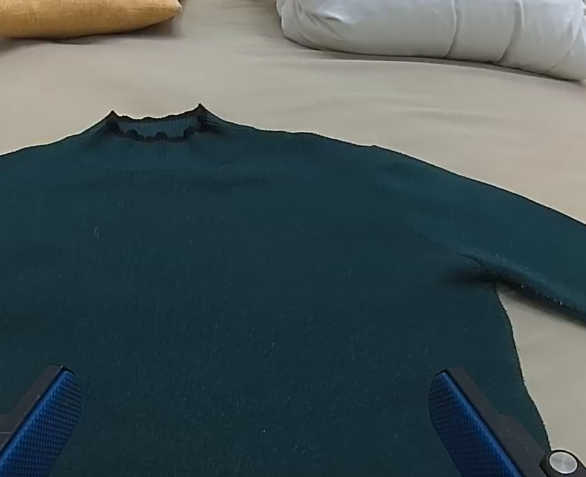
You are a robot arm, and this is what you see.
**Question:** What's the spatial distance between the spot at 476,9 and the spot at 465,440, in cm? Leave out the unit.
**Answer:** 61.9

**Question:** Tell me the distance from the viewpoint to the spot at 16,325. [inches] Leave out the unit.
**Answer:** 8.5

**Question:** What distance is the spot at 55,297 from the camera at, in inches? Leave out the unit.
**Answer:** 9.3

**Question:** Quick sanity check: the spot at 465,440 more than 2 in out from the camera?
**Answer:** Yes.

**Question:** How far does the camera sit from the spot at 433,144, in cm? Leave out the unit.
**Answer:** 41.8

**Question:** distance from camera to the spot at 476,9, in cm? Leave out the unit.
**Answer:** 52.0

